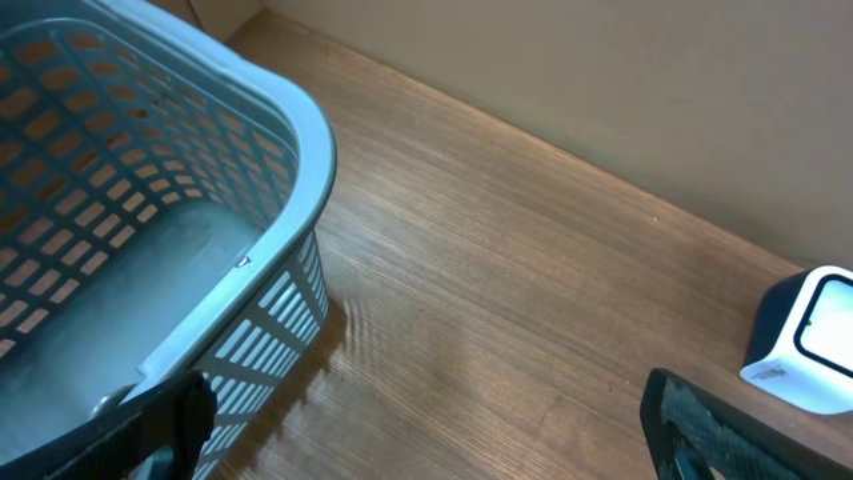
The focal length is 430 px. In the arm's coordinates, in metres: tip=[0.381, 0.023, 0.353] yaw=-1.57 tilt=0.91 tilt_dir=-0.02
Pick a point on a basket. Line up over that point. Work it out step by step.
Basket: at (167, 146)
Spot straight below the gripper: (415, 438)
Offset right in the image: about -0.243 m
Offset up in the image: about 0.250 m
Image right, in the arm's axes = (cos(yaw), sin(yaw)) = (cos(-1.57), sin(-1.57)) = (0.001, -1.000)
Image up, in the arm's axes = (-sin(yaw), cos(yaw)) = (1.000, 0.001)
Move = offset right * image right + offset up * image up = -0.243 * (0.001, -1.000) + 0.250 * (1.000, 0.001) = (0.250, 0.243) m
Goal = tip + move = (0.381, 0.023) + (0.250, 0.243) = (0.631, 0.266) m
Distance to move = sqrt(0.250^2 + 0.243^2) = 0.349 m
Lined up to begin with (within 0.02 m)? 0.349 >= 0.02, so no
